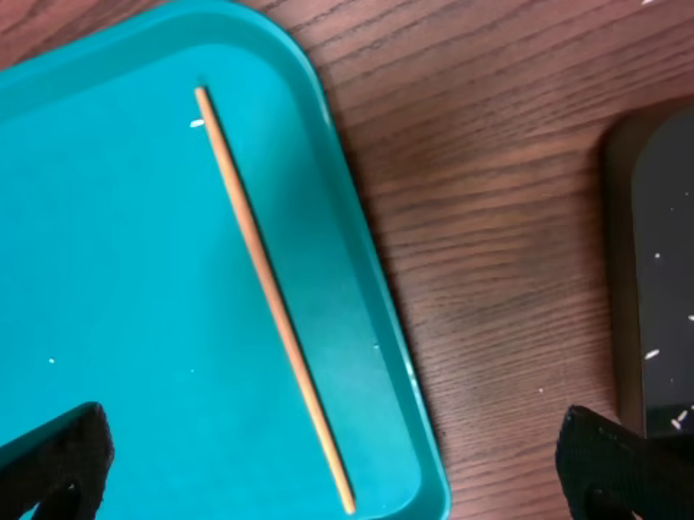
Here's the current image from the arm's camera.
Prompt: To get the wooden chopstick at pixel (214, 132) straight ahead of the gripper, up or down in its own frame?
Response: up

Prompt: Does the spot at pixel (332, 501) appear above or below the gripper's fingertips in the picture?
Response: below

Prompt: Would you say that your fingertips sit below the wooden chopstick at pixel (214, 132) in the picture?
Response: yes

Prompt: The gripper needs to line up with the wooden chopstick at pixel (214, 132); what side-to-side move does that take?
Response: 5.2 cm left

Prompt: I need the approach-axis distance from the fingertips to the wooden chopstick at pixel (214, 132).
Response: 13.7 cm

